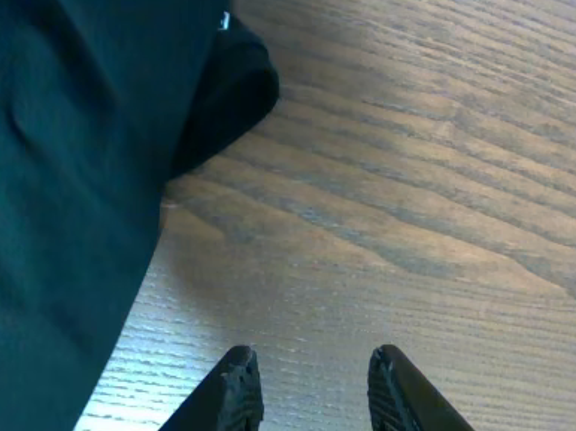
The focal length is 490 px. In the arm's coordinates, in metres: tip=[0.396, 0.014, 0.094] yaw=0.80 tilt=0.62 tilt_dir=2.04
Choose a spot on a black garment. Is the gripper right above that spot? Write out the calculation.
Black garment: at (35, 57)
Going straight down, the gripper lands at: (252, 313)
Gap right in the image ≈ -0.077 m
Gap up in the image ≈ 0.087 m
Image right, in the arm's axes = (cos(yaw), sin(yaw)) = (cos(0.80), sin(0.80)) = (0.697, 0.717)
Image up, in the arm's axes = (-sin(yaw), cos(yaw)) = (-0.717, 0.697)
Move = gap right * image right + gap up * image up = -0.077 * (0.697, 0.717) + 0.087 * (-0.717, 0.697) = (-0.116, 0.005) m
Target = tip + move = (0.396, 0.014) + (-0.116, 0.005) = (0.280, 0.019) m
Distance to move = sqrt((-0.116)^2 + 0.005^2) = 0.116 m
Lined up (within 0.02 m)? 0.116 >= 0.02, so no
